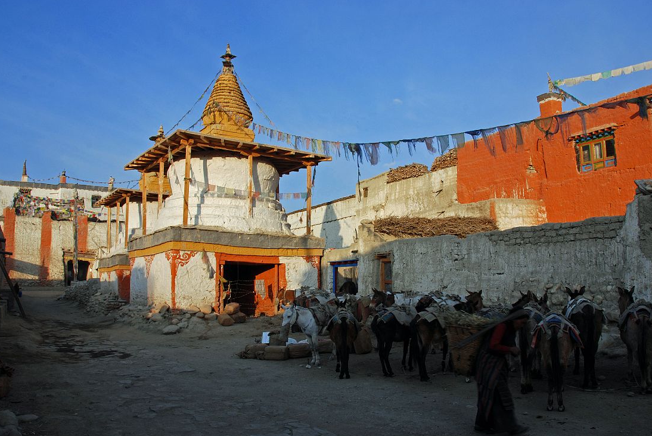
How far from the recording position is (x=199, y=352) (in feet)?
40.9

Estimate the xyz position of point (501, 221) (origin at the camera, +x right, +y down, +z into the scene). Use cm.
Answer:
(754, 14, 2128)

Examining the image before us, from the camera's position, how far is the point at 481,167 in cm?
2474

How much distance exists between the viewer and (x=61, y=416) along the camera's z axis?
6178 mm

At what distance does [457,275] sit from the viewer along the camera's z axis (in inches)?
560

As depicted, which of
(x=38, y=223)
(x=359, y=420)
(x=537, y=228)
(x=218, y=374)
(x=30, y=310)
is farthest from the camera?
(x=38, y=223)

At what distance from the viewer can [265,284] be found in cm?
1970

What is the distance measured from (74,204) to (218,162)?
25.8 m

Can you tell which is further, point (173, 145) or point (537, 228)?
point (173, 145)

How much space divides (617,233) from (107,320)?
17.6 meters

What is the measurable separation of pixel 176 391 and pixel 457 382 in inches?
183

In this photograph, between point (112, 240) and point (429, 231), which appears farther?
point (112, 240)

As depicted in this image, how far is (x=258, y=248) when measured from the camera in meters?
18.8

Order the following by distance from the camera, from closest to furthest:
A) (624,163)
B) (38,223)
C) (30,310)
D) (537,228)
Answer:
(537,228) → (624,163) → (30,310) → (38,223)

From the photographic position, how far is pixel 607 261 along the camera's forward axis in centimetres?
1071

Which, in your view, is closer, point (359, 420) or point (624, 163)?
point (359, 420)

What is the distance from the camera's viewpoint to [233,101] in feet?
71.2

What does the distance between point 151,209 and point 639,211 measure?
24.1 m

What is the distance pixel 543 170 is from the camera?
21.7 metres

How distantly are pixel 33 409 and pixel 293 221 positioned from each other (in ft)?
110

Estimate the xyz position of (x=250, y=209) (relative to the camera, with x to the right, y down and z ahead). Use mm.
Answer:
(-3054, -321, 20004)

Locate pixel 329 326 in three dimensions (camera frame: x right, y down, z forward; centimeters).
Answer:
(6, 203, 923)

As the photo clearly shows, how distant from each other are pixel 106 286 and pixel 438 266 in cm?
1917
